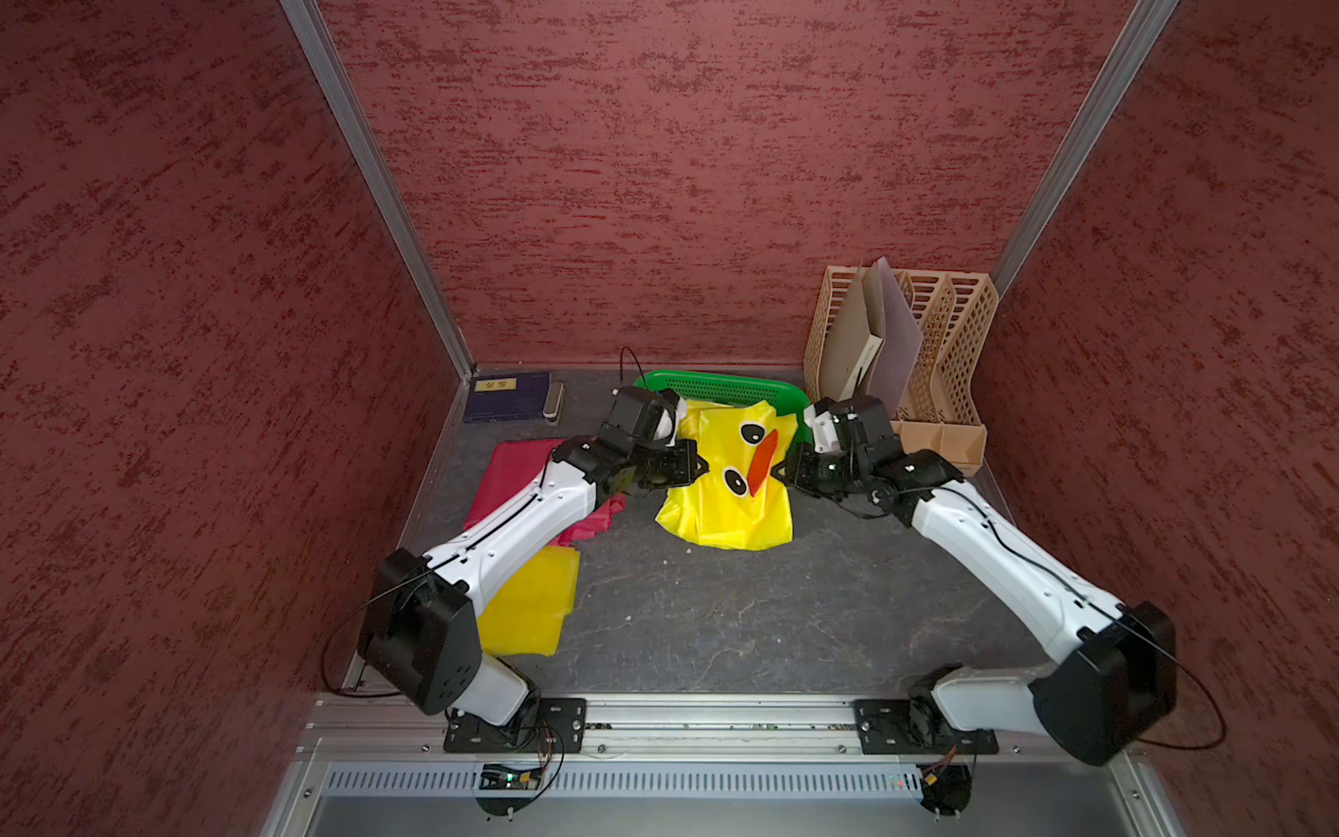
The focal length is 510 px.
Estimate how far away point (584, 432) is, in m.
1.107
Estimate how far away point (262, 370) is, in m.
0.665
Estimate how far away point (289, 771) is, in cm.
72.3
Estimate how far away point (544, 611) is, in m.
0.854
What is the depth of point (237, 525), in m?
0.635
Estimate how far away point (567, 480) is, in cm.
55.4
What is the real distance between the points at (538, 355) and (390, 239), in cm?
39.6
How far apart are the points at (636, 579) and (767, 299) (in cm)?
64.9
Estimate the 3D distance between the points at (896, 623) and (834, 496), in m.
0.329
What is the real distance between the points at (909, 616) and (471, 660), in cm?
72.7
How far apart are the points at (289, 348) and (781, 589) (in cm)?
85.0
